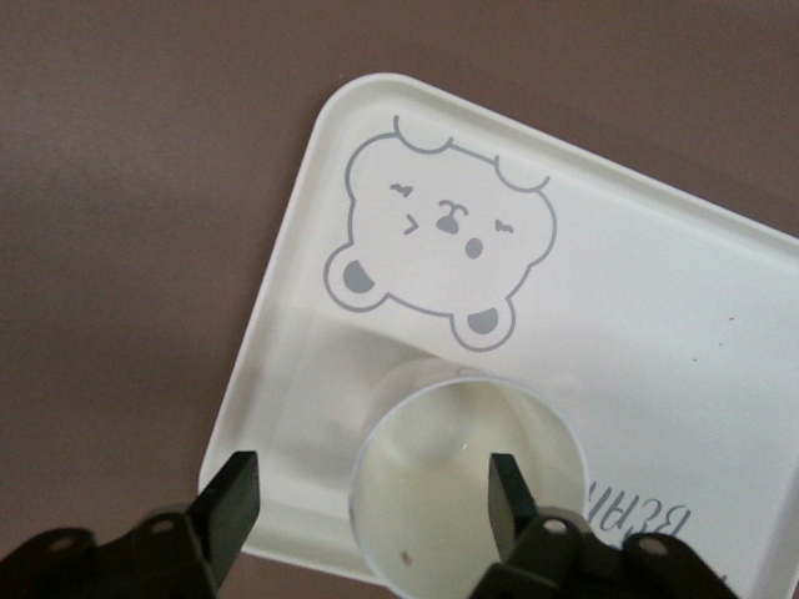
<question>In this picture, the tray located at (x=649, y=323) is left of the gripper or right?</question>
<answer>right</answer>
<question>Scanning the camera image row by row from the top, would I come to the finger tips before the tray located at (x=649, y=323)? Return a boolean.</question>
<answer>false</answer>
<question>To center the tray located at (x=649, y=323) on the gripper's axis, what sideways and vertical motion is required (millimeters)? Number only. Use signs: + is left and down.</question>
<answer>[-134, -46]</answer>
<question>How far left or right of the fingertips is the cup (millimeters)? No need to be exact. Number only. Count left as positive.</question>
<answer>-25</answer>
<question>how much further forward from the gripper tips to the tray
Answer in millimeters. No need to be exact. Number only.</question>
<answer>82</answer>
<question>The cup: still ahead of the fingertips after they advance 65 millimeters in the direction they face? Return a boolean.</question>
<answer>false</answer>
